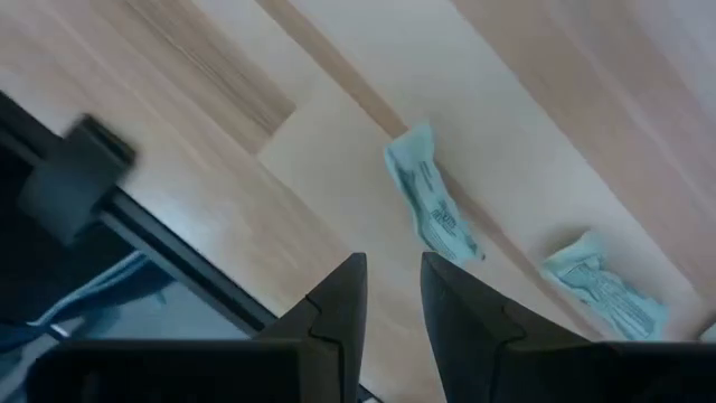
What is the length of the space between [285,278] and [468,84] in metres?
0.110

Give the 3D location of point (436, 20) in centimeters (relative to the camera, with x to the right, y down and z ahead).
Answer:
(2.5, -5.9, 11.7)

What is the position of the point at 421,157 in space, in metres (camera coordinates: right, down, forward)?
(0.022, -0.017, 0.130)

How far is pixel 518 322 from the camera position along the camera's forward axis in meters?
0.065

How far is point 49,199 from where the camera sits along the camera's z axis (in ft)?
0.497

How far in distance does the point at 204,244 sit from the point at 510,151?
0.440 feet

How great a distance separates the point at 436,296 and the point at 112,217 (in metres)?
0.147

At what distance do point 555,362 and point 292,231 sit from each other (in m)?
0.122

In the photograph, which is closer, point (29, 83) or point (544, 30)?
point (544, 30)

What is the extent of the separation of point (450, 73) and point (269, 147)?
0.072m

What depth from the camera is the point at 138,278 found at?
174mm

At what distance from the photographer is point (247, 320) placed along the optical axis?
0.583ft

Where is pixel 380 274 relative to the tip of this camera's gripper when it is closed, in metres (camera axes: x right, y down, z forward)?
(-0.001, 0.012, 0.049)

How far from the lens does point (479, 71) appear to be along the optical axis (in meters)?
0.122

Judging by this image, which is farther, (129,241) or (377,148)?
(129,241)

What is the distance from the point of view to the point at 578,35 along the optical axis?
114mm

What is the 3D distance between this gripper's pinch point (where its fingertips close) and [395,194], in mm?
41

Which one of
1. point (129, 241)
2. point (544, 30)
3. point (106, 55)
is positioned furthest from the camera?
point (129, 241)

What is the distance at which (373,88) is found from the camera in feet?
0.420

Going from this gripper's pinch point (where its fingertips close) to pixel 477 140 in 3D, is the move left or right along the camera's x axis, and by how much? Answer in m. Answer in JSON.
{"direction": "right", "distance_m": 0.032}

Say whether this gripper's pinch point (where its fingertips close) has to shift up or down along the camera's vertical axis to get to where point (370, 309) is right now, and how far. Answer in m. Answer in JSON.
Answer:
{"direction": "down", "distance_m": 0.030}

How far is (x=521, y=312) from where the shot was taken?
6.9cm

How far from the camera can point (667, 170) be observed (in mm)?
127

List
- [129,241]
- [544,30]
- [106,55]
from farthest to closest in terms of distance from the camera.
[129,241] → [106,55] → [544,30]

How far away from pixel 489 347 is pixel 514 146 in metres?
0.088

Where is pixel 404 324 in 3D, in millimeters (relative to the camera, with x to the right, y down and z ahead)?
(21, 55, 168)
